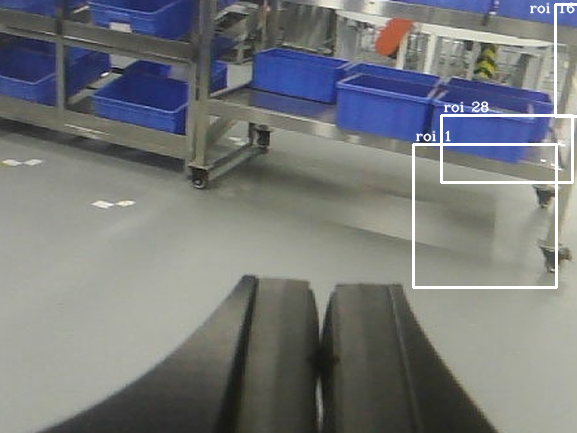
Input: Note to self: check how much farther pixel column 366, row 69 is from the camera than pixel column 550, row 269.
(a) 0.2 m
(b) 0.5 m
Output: b
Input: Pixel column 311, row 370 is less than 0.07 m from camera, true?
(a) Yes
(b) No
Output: b
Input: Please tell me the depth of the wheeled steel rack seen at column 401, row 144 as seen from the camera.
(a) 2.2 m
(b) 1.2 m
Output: a
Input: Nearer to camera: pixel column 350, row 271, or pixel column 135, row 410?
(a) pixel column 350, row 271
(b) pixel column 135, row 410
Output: b
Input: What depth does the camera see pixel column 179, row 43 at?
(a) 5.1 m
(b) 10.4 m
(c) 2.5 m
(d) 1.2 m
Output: c
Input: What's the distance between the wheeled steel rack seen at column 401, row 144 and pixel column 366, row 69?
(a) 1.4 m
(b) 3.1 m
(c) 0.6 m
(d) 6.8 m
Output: c
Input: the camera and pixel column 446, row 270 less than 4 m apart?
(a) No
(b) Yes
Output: b
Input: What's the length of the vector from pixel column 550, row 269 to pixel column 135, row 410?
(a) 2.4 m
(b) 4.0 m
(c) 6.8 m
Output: a
